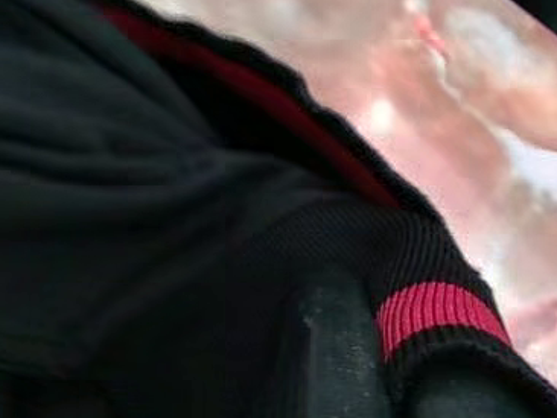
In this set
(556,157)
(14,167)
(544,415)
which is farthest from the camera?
(556,157)

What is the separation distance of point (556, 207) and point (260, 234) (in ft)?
0.391

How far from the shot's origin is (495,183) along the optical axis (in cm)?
20.1

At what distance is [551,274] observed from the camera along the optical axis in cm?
18.0

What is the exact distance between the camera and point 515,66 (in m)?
0.236

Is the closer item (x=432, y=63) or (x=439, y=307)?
(x=439, y=307)

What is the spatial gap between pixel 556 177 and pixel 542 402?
16.1cm

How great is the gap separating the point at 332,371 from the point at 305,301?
0.013m

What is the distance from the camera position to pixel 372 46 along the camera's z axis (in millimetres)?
243

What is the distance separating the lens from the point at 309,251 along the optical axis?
0.114 m

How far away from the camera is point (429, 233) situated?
0.100 m

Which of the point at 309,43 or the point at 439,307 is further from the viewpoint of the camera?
the point at 309,43

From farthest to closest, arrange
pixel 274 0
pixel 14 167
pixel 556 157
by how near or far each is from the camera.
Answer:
pixel 274 0 → pixel 556 157 → pixel 14 167

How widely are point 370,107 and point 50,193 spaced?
0.419ft

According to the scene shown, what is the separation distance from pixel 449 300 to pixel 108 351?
0.090 meters

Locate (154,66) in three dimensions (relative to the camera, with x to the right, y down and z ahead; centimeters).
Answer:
(-2.8, -3.2, 14.4)

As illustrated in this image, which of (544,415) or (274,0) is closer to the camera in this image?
(544,415)

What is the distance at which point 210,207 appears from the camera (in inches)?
5.09

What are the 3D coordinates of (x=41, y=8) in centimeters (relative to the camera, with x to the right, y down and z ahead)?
(-4.8, -4.1, 13.3)

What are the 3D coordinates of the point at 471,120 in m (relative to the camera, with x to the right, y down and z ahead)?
(0.069, -0.032, 0.218)

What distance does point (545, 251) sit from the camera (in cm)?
18.5

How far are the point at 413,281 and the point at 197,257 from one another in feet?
0.196

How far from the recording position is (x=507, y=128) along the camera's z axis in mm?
216
